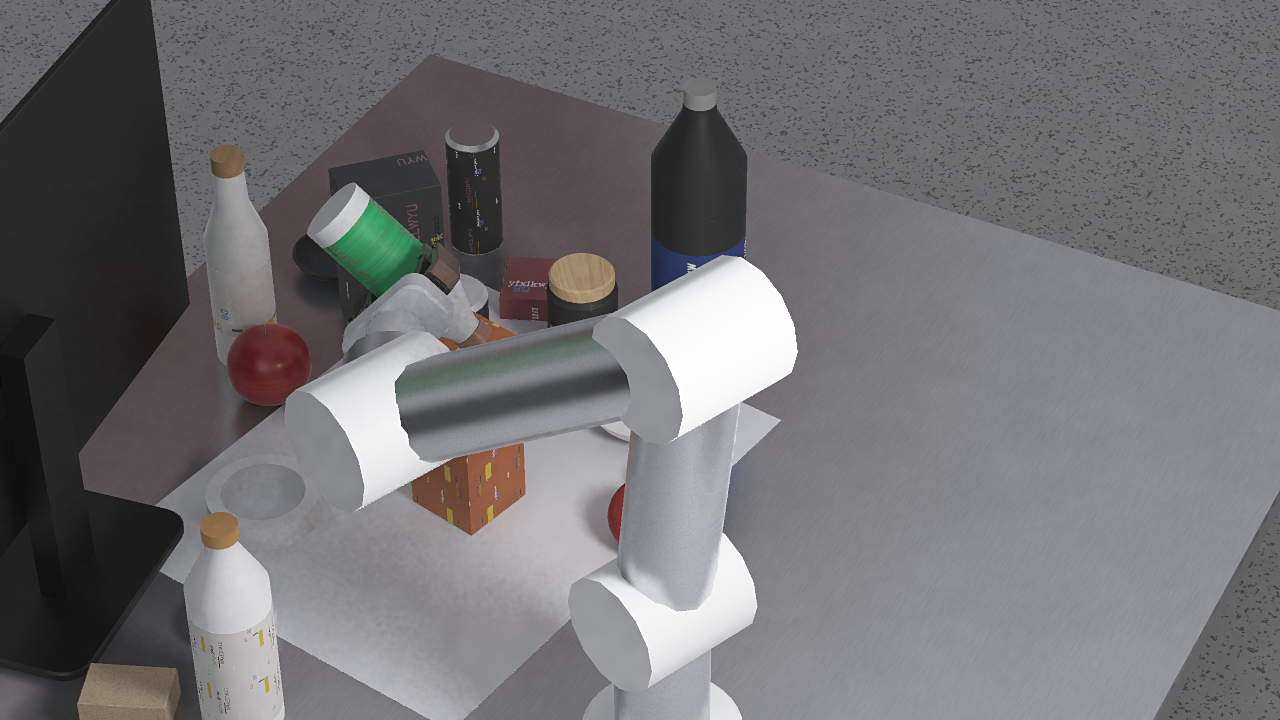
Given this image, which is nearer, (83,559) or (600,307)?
(83,559)

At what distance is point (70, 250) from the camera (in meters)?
2.429

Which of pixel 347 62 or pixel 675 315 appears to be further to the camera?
pixel 347 62

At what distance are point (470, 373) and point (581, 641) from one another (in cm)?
28.8

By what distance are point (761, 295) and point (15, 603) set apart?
31.99 inches

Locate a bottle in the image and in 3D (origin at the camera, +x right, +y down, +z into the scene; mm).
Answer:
[232, 628], at (-324, 214, 2297)

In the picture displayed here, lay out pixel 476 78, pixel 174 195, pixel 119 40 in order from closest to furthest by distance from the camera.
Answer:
pixel 119 40 → pixel 174 195 → pixel 476 78

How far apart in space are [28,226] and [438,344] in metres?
0.409

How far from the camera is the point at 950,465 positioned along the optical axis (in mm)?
2648

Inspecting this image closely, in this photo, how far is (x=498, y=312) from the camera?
9.274ft

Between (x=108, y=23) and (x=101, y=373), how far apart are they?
31.9cm

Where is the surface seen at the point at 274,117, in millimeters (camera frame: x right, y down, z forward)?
(-565, -375, 4465)

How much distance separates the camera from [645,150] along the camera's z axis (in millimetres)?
3041

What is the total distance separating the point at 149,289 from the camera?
8.516ft

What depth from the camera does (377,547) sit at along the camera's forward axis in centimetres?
256.5

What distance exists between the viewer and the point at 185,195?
4.306 metres

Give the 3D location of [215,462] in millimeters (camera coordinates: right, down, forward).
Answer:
(-390, 94, 2655)

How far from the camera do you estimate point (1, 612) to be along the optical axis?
8.164 feet
